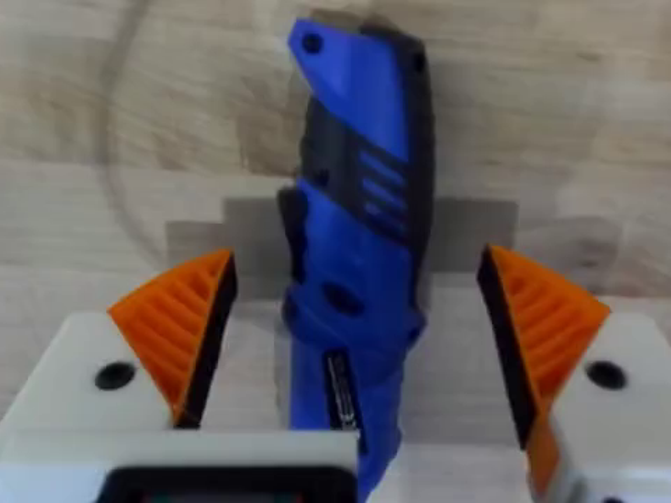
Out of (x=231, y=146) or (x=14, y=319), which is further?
(x=14, y=319)

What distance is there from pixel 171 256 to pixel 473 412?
162 mm

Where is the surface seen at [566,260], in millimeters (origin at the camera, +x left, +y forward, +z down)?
(-99, 217, 4)

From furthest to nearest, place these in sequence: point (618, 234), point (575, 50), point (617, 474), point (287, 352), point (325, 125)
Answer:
point (287, 352) > point (618, 234) > point (575, 50) > point (325, 125) > point (617, 474)

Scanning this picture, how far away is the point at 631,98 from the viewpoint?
0.620ft

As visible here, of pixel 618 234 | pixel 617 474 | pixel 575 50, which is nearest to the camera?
pixel 617 474

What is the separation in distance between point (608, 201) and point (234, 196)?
0.15 meters

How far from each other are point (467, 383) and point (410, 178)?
124 millimetres

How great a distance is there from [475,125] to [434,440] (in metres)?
0.16

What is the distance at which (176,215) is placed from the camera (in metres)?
0.21

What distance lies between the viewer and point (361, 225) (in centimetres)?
17.0

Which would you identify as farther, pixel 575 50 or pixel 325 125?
pixel 575 50

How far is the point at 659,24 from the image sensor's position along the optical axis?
0.585 feet

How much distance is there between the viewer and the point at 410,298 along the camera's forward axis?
0.19 meters

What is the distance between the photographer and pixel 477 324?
231 mm

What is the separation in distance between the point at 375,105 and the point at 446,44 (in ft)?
0.16

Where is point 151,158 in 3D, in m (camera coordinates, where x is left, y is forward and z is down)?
(0.071, 0.199, -0.036)

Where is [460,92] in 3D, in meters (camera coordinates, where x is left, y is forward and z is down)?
(-0.047, 0.189, -0.059)

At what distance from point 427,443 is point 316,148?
0.17 meters

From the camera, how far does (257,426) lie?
257mm

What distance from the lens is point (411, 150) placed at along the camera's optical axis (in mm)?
164

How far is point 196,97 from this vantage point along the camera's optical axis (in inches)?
7.47

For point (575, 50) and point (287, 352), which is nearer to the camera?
point (575, 50)
